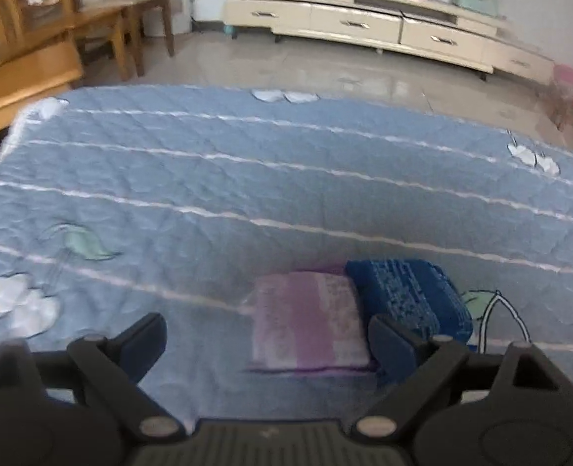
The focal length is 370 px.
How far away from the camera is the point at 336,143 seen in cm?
28.7

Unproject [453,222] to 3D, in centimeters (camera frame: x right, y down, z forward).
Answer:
(10.9, -0.7, 22.6)

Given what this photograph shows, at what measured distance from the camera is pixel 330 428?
6.0 cm

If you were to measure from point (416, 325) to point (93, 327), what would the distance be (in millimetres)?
147

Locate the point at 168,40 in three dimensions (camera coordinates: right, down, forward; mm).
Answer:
(-651, -1076, 1806)

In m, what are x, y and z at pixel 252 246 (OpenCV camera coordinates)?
(-0.018, 0.007, 0.204)

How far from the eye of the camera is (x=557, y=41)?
178.8 centimetres

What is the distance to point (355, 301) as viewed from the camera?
0.162m

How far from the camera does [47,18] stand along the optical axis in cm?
127.9

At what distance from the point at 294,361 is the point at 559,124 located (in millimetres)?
2228

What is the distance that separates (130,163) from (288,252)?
5.67 inches

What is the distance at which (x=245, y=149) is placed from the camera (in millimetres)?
275

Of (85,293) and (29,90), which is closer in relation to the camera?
(85,293)

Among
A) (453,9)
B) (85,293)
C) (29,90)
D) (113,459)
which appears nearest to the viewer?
(113,459)

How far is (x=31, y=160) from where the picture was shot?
10.32 inches

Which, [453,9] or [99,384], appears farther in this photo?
[453,9]

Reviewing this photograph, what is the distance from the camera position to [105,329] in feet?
0.520

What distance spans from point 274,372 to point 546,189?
0.925 feet

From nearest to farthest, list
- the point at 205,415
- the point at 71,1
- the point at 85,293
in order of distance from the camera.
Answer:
1. the point at 205,415
2. the point at 85,293
3. the point at 71,1

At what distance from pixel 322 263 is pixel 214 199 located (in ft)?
0.269

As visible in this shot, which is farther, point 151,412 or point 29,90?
point 29,90

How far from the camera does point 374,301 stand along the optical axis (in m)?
0.155

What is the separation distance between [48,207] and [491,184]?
331 mm
